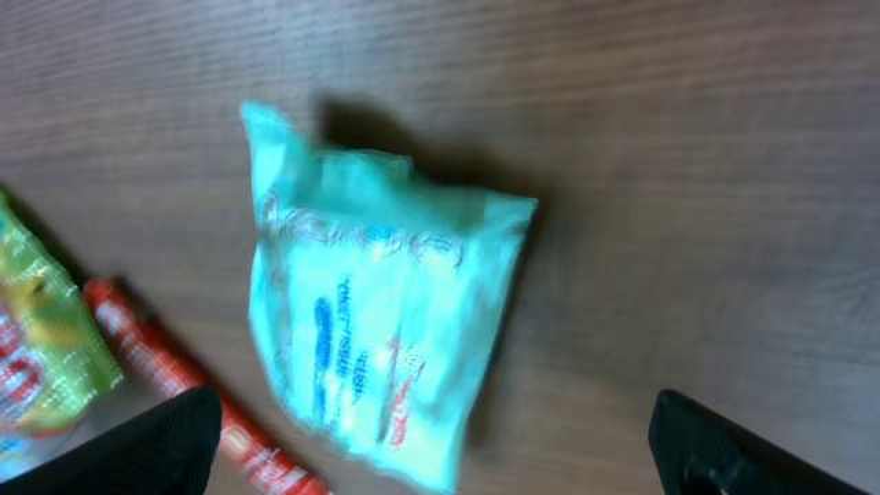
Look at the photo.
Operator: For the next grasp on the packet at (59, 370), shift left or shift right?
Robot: I'm going with left.
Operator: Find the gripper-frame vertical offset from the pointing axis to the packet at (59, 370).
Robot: It's 6.2 cm down.
